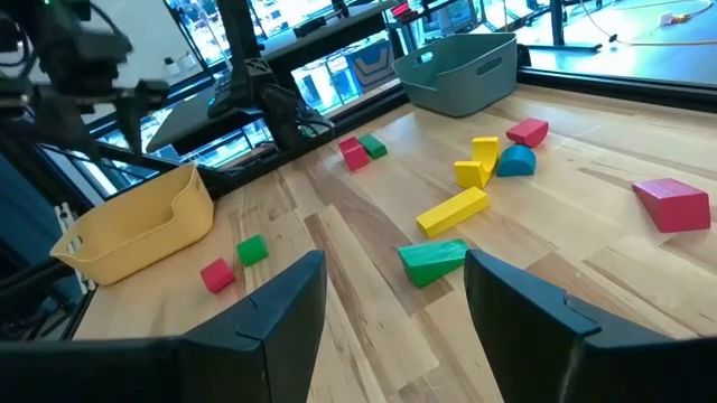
If a pan meant to centre the pink block near x=676, y=202 went the wrong way, which edge of the view would the pink block near x=676, y=202 drift toward, right or left? -> right
Suppose this picture is shown in an ordinary, unmirrored preview. Does the green block near x=431, y=259 appear on the left or right side of the pink block near x=676, y=202? -> left
